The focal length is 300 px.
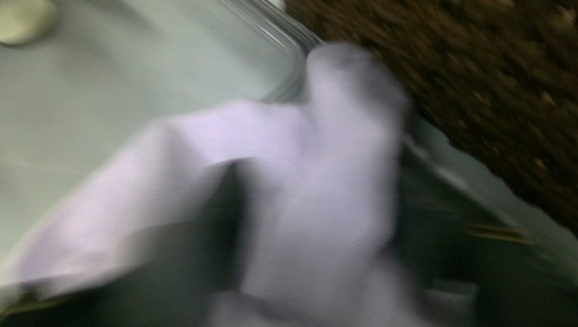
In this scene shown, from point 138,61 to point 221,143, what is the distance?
0.263 feet

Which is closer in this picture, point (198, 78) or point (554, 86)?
point (554, 86)

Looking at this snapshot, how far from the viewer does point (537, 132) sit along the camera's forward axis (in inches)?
3.39

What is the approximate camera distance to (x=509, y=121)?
0.09 meters

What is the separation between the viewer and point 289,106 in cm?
11.0

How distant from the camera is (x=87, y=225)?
9.1cm

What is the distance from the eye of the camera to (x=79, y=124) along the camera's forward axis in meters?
0.14

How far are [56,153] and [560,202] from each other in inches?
7.59

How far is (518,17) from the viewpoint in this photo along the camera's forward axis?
0.239 ft

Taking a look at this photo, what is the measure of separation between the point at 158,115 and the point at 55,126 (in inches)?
1.96

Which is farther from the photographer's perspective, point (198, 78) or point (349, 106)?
point (198, 78)

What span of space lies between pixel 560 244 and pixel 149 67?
183mm

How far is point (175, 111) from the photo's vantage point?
0.438 feet

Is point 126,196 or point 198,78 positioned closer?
point 126,196

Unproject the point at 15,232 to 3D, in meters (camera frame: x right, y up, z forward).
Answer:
(-0.108, -0.028, 0.117)

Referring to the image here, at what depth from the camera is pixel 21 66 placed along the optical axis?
0.502 ft

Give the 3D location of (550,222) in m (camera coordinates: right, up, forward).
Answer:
(0.091, -0.021, 0.102)
